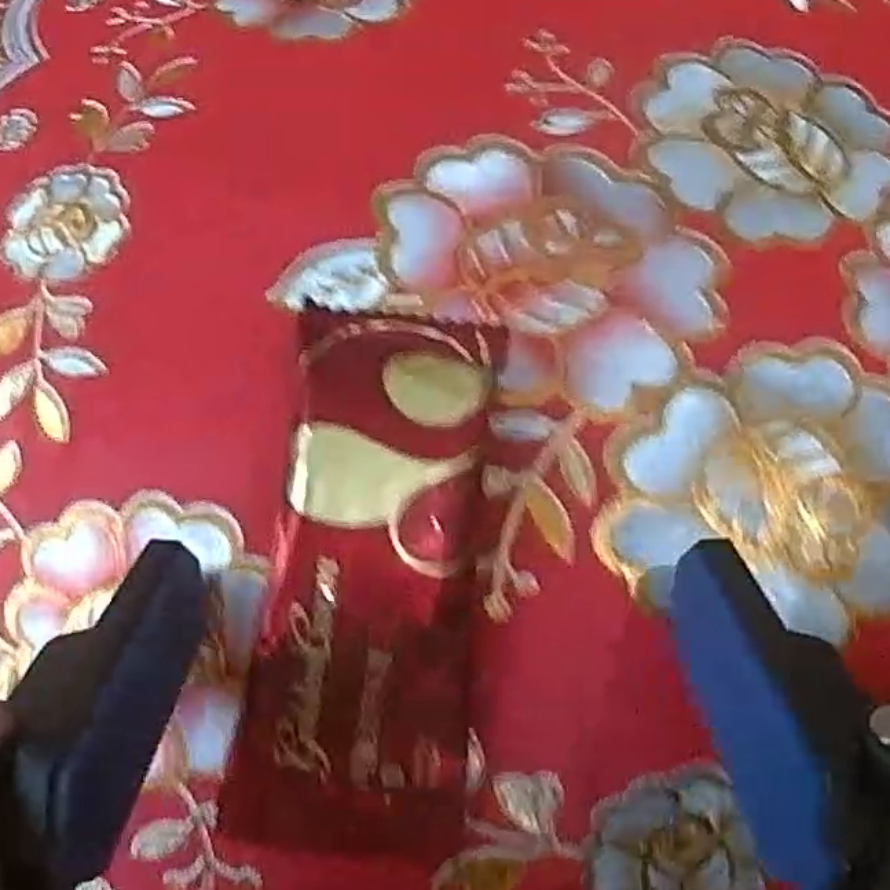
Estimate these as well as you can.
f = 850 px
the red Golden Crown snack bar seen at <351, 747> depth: 11 centimeters
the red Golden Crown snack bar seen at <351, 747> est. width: 3 centimeters
